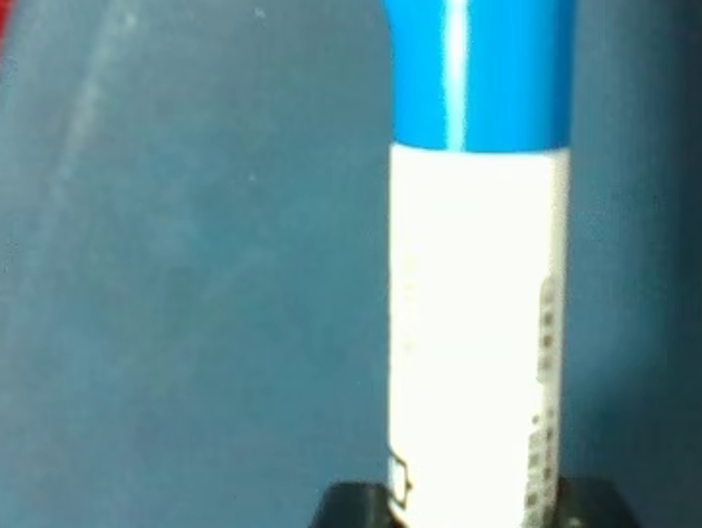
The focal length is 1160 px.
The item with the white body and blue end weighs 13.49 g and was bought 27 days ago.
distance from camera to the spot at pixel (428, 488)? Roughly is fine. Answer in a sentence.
It's 10 cm away.
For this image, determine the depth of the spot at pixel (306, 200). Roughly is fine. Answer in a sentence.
It's 16 cm away.
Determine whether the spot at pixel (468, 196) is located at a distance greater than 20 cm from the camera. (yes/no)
No
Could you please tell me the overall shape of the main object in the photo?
A long cylinder
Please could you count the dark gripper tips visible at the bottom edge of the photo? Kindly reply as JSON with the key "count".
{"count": 2}
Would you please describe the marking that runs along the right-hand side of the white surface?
Small, blurry dark printed characters
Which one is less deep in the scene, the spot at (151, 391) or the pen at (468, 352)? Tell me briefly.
Looks like the pen.
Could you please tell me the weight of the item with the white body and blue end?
13.49 g
